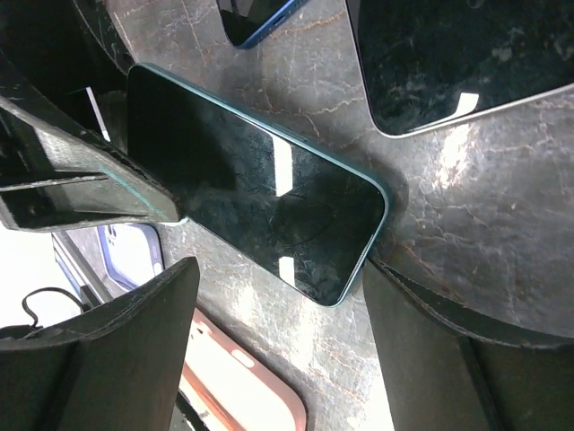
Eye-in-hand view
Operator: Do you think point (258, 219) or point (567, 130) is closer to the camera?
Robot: Point (567, 130).
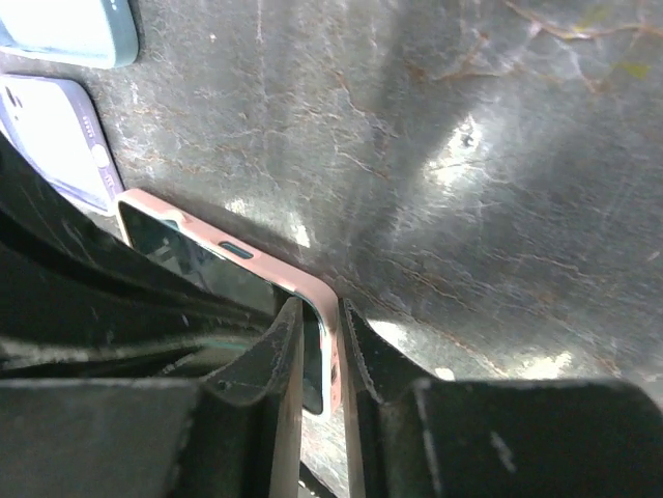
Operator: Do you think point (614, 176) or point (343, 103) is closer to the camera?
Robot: Point (614, 176).
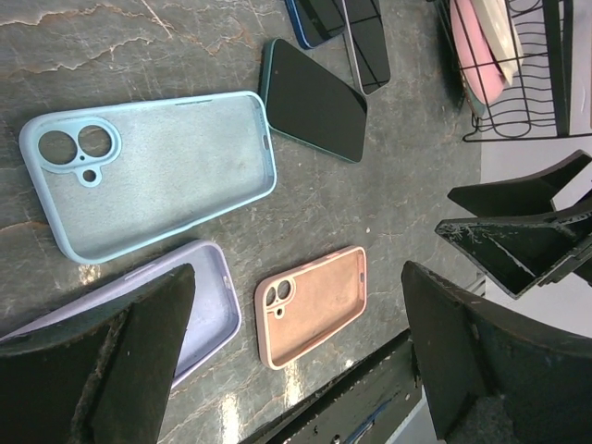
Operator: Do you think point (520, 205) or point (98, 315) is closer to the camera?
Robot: Point (98, 315).
